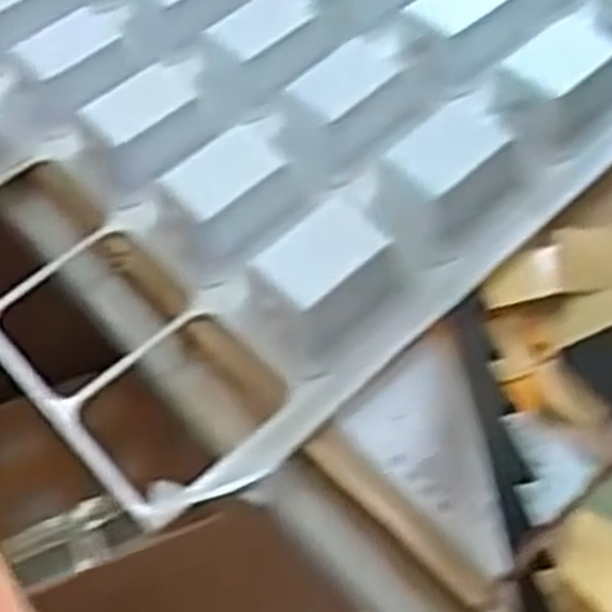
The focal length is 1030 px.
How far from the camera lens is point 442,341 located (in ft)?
1.505

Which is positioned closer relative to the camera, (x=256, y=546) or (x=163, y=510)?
(x=163, y=510)

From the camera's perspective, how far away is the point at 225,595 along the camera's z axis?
592mm

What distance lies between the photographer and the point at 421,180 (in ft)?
1.542

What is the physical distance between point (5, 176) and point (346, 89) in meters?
0.183

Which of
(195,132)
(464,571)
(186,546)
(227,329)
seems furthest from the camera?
(186,546)

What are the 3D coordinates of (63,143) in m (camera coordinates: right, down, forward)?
(-0.128, -0.086, 0.542)

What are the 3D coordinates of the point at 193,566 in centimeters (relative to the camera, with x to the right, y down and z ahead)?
(-6.2, 14.2, 58.7)

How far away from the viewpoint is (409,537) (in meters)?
0.426

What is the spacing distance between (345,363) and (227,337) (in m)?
0.056

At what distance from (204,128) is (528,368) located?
203mm

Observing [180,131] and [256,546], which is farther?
[256,546]

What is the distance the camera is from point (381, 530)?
43.1 centimetres

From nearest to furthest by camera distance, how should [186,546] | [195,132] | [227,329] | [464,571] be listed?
[464,571] < [227,329] < [195,132] < [186,546]

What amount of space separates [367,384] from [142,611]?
0.742 ft

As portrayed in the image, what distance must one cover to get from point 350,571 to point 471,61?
0.269m

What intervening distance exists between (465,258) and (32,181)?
229 mm

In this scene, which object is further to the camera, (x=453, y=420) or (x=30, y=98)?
(x=30, y=98)

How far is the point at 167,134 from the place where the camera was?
510 millimetres

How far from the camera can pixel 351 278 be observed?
457mm

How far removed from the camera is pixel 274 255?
1.513 ft

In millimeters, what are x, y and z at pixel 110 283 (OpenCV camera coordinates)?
(-96, -12, 507)

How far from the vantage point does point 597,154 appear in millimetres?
508
